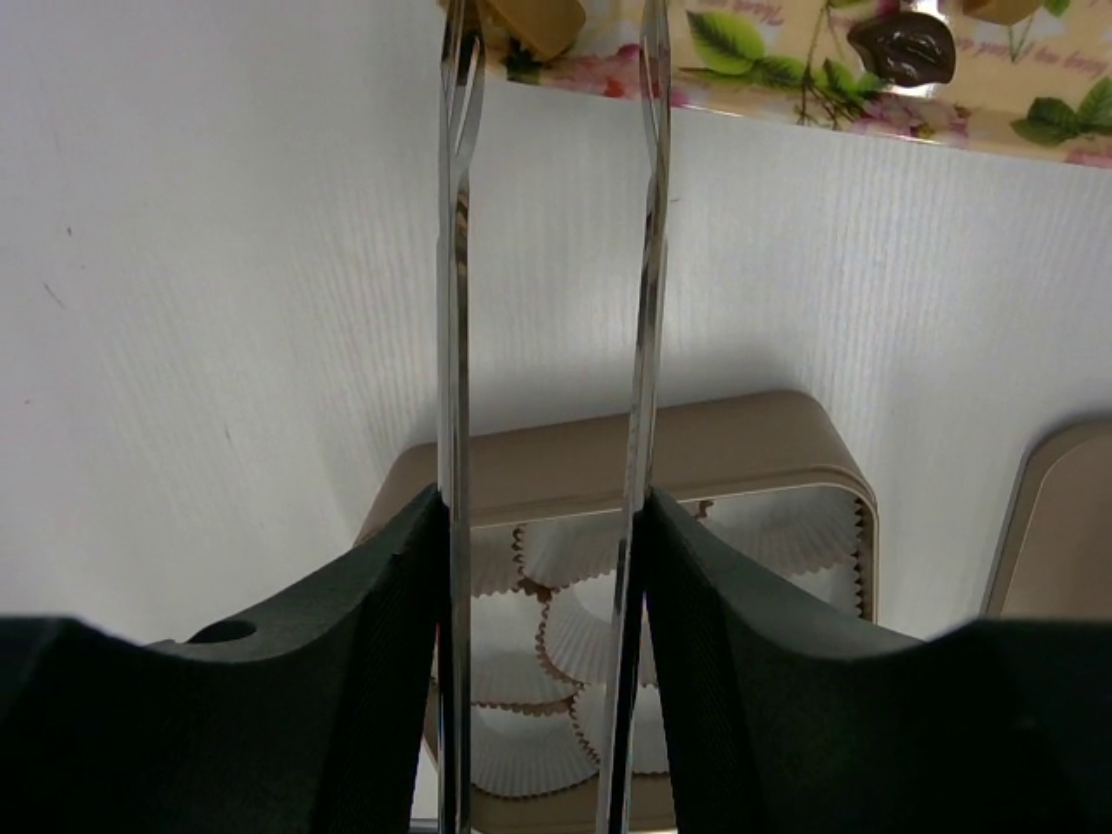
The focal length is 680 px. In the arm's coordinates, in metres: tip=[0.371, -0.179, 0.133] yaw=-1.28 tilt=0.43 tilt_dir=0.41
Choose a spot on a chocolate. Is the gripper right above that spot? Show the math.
Chocolate: pixel (906, 47)
Where the gripper would land: (561, 331)
Gap right in the picture ≈ 0.099 m
Gap up in the picture ≈ 0.095 m
Picture right, in the arm's axes = (cos(yaw), sin(yaw)) = (cos(-1.28), sin(-1.28)) = (0.287, -0.958)
Picture up, in the arm's axes = (-sin(yaw), cos(yaw)) = (0.958, 0.287)
Move = gap right * picture right + gap up * picture up = 0.099 * (0.287, -0.958) + 0.095 * (0.958, 0.287) = (0.119, -0.068) m
Goal = tip + move = (0.371, -0.179) + (0.119, -0.068) = (0.490, -0.247) m
Distance to move = sqrt(0.119^2 + (-0.068)^2) = 0.137 m
Lined up (within 0.02 m)? 0.137 >= 0.02, so no
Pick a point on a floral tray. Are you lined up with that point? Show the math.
Floral tray: pixel (1029, 94)
Where the gripper would land: (561, 331)
Gap right in the picture ≈ 0.143 m
Gap up in the picture ≈ 0.083 m
Picture right, in the arm's axes = (cos(yaw), sin(yaw)) = (cos(-1.28), sin(-1.28)) = (0.287, -0.958)
Picture up, in the arm's axes = (-sin(yaw), cos(yaw)) = (0.958, 0.287)
Move = gap right * picture right + gap up * picture up = 0.143 * (0.287, -0.958) + 0.083 * (0.958, 0.287) = (0.121, -0.113) m
Goal = tip + move = (0.371, -0.179) + (0.121, -0.113) = (0.492, -0.292) m
Distance to move = sqrt(0.121^2 + (-0.113)^2) = 0.166 m
Lined up (within 0.02 m)? 0.166 >= 0.02, so no
